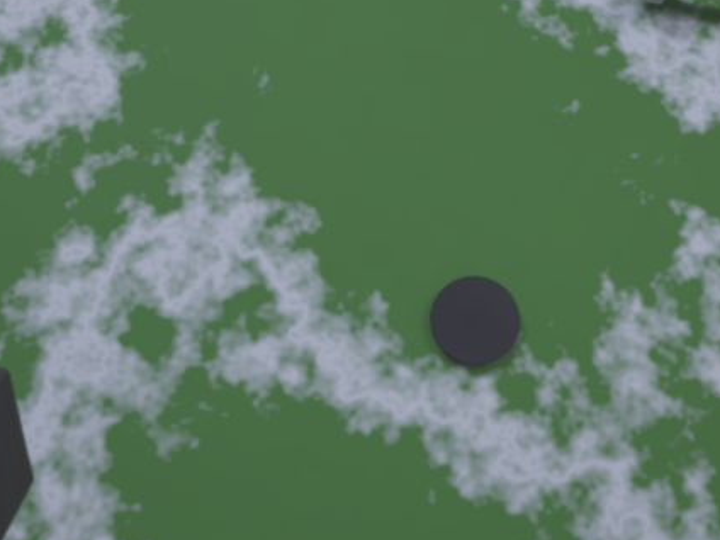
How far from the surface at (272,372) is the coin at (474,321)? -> A string stretched from the coin at (474,321) to the surface at (272,372) would measure 4.5cm.
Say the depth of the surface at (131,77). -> From the lens, the surface at (131,77) is about 21.5cm away.
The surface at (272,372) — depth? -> Relative to the camera, the surface at (272,372) sits at a depth of 19.6cm.
